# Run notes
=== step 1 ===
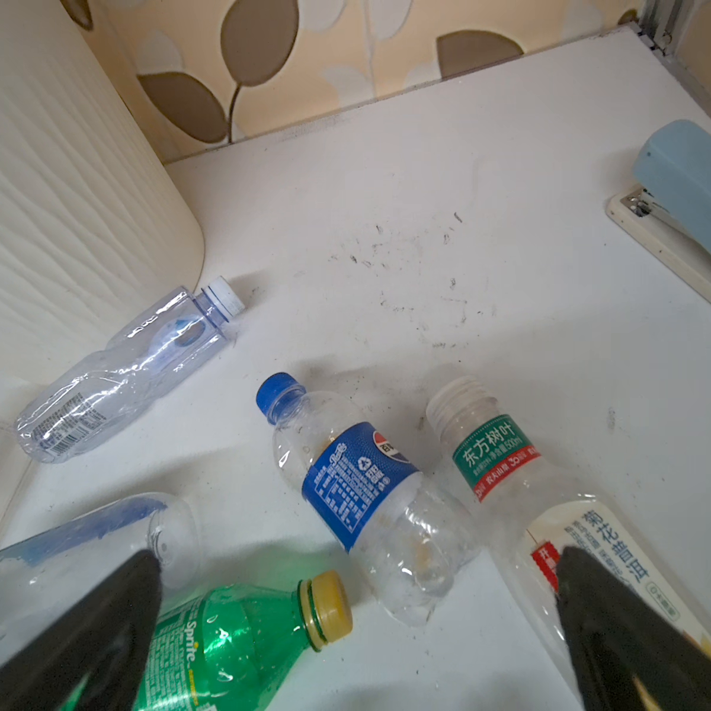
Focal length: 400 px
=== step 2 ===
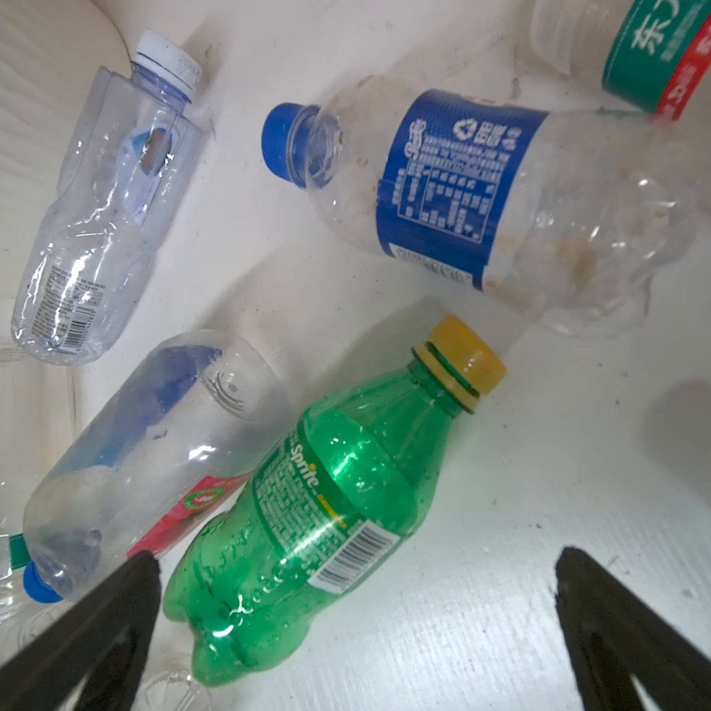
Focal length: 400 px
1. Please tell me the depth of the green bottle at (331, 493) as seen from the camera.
Roughly 0.137 m.
